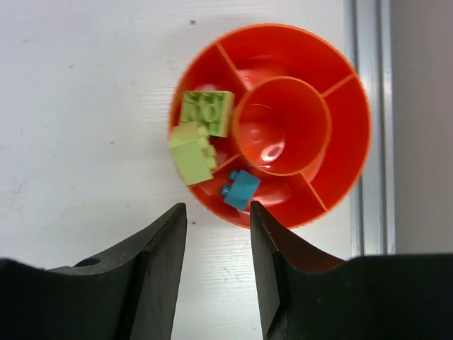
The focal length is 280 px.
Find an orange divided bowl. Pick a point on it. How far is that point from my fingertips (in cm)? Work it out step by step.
Where the fingertips would meet: pixel (218, 208), depth ≈ 14.9 cm
Orange divided bowl: pixel (299, 136), depth ≈ 23.7 cm
Forward = object depth - fingertip depth = 23.7 - 14.9 = 8.8 cm
Right of the fingertips ≈ 6.6 cm
Down from the fingertips ≈ -4.9 cm
Distance = sqrt(forward^2 + right^2 + down^2) = sqrt(8.8^2 + 6.6^2 + (-4.9)^2) = 12.0 cm
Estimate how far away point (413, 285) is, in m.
0.032
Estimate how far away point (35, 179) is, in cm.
27.6
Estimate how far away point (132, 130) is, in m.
0.282
